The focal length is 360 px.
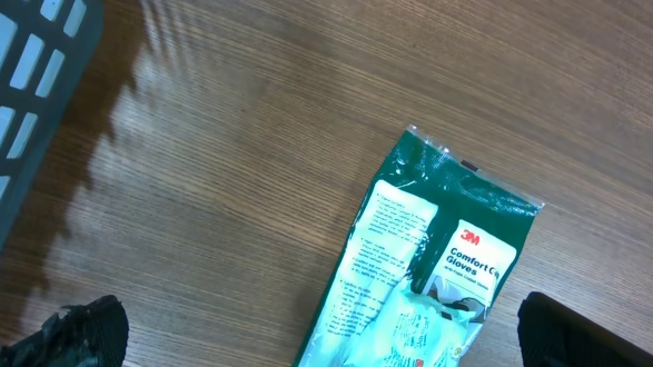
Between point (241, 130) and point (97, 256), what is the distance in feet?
0.433

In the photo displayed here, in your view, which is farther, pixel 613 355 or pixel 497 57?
pixel 497 57

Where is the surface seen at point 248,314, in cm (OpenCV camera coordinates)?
(-5.7, 9.6, 26.4)

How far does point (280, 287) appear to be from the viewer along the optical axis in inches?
10.54

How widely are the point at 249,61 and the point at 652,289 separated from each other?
40.1 cm

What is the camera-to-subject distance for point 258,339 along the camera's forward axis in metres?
0.266

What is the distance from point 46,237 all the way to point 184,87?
13.8 cm

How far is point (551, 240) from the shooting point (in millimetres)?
303

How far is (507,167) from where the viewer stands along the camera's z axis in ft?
0.973

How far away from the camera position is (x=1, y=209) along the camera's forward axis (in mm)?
234

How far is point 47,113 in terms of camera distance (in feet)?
0.769

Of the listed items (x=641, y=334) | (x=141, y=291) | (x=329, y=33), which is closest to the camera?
(x=141, y=291)

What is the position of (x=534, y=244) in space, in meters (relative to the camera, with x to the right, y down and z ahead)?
(0.176, 0.051, 0.300)

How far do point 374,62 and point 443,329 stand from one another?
200 mm

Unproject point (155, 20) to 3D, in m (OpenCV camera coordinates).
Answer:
(-0.120, -0.114, 0.255)

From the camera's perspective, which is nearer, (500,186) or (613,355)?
(613,355)

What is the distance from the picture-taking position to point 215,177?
0.854 feet

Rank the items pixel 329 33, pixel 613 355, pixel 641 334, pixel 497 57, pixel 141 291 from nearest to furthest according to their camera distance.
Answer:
pixel 613 355
pixel 141 291
pixel 329 33
pixel 497 57
pixel 641 334

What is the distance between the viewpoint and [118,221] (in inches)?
9.86

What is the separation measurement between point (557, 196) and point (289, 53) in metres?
0.252

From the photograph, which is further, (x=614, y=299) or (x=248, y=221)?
(x=614, y=299)

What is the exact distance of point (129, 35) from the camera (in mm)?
252

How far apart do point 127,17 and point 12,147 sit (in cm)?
11.2
